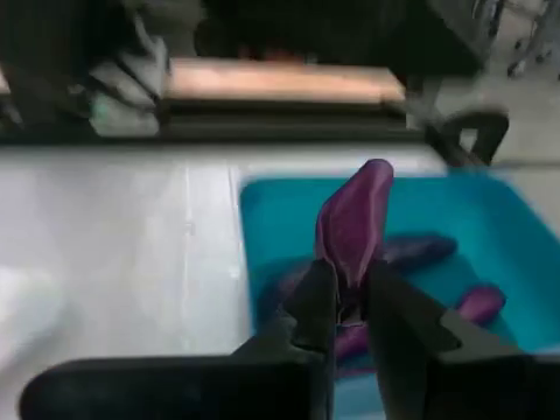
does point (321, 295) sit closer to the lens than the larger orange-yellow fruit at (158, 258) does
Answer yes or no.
The camera can't see the larger orange-yellow fruit from here.

Can you measure the dark purple eggplant at (355, 222) to point (105, 184)? Round it. Answer in a sentence.
The segment joining the dark purple eggplant at (355, 222) and point (105, 184) has a length of 0.24 m.

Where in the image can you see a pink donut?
I don't see a pink donut.

What's the distance to point (263, 147) from the camera position? Round it. Tell me briefly.
The distance from the camera to point (263, 147) is 0.36 m.

